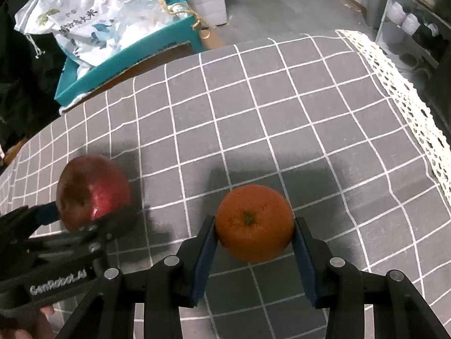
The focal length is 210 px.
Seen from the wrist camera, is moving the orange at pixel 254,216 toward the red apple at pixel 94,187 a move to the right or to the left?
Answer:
Left.
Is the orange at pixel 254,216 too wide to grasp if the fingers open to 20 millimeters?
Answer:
Yes.
